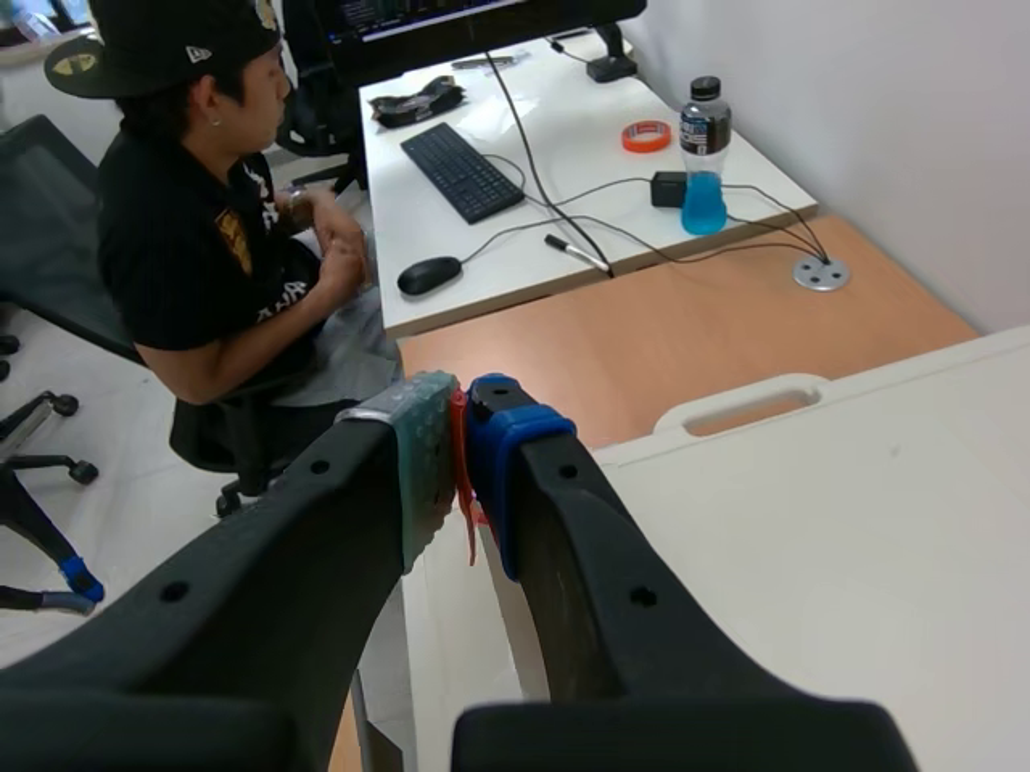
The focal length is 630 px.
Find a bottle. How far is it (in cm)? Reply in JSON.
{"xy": [705, 127], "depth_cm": 84.0}
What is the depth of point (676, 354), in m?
0.815
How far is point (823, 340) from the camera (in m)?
0.783
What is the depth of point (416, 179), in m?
1.252
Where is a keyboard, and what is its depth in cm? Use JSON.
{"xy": [462, 176], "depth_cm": 119.3}
